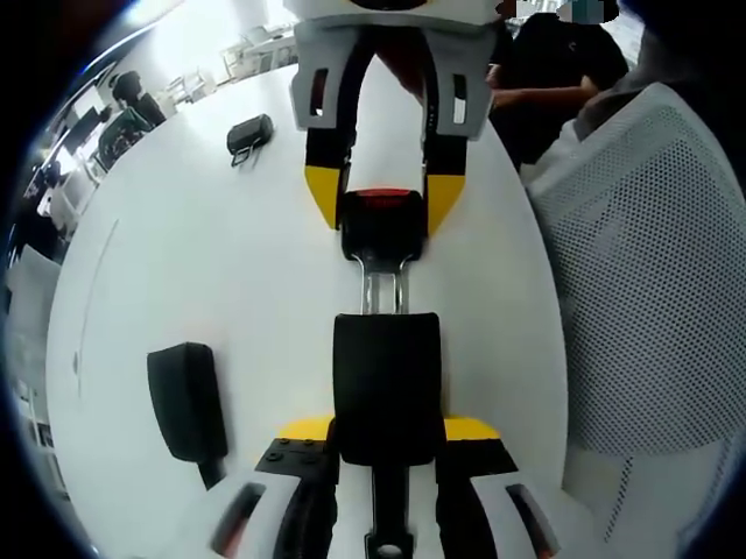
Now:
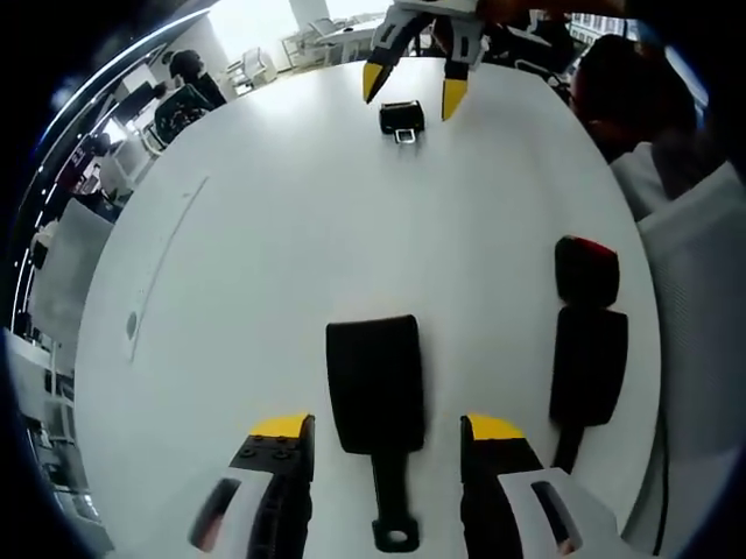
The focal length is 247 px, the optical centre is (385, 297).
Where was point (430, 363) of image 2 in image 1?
[230, 370]
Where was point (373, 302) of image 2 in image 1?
[193, 315]
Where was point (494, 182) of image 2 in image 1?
hidden
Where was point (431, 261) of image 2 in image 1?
[237, 269]
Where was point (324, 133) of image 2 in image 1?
[196, 157]
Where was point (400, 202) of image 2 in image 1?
[226, 215]
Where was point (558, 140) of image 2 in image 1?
hidden
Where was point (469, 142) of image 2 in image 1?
hidden
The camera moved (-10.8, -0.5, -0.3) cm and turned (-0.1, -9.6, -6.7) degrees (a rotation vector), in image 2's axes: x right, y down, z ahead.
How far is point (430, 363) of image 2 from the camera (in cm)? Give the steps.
Same point in image 1: (230, 370)
Lens distortion: too large to triangulate
Depth ≈ 14.8 cm
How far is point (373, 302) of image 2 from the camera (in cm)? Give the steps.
Same point in image 1: (193, 315)
Lens distortion: too large to triangulate
Depth ≈ 16.6 cm
